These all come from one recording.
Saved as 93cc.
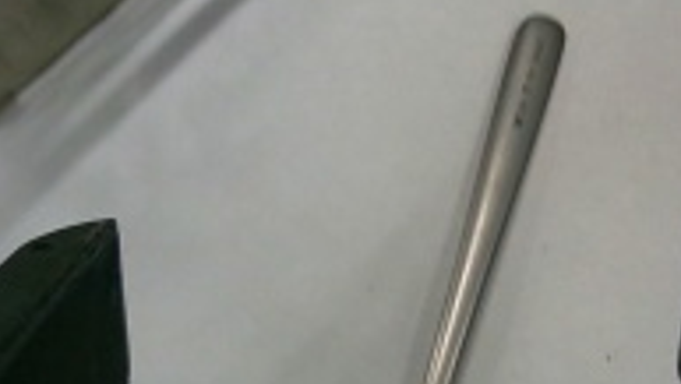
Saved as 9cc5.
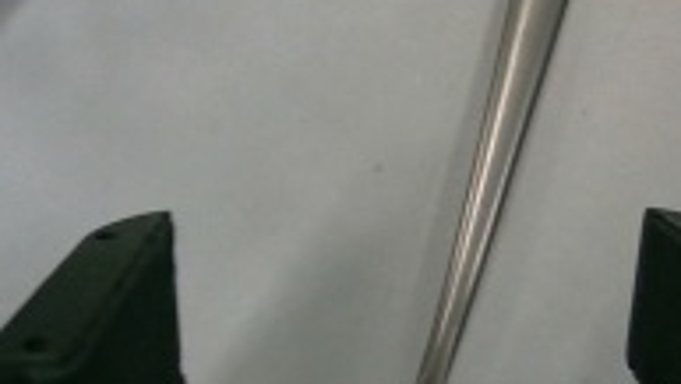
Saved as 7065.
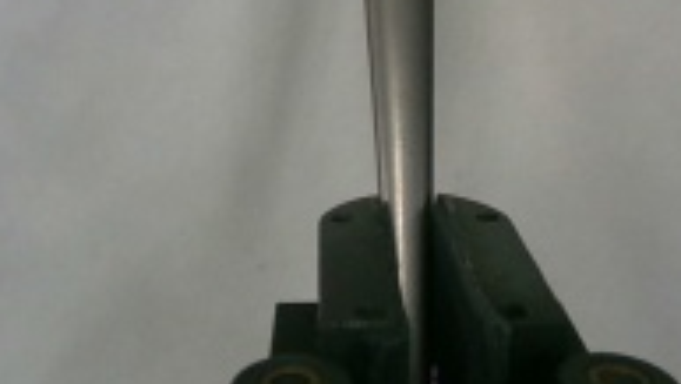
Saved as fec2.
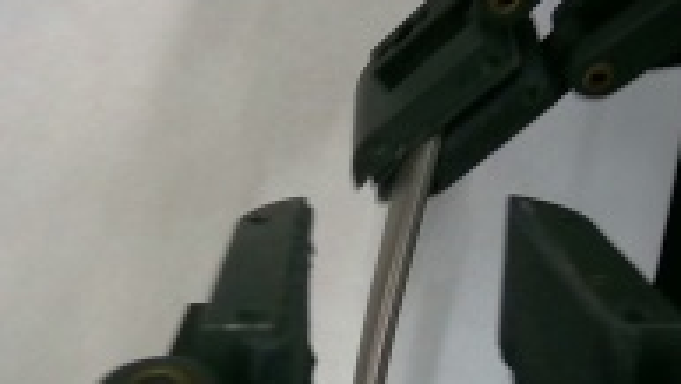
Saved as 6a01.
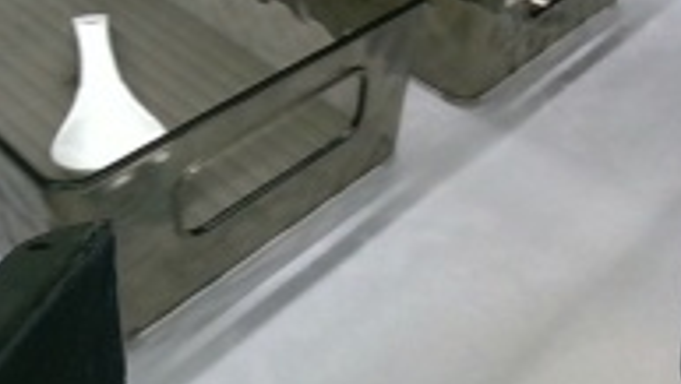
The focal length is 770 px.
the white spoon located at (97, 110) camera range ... 30.7 cm
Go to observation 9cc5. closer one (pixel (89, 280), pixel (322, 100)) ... Pixel (89, 280)
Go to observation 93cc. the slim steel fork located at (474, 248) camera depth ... 18.0 cm
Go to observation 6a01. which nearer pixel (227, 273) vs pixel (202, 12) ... Pixel (227, 273)
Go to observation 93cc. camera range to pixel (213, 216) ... 18.4 cm
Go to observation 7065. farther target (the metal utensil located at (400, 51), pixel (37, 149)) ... Pixel (37, 149)
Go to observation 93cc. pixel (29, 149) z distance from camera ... 19.2 cm
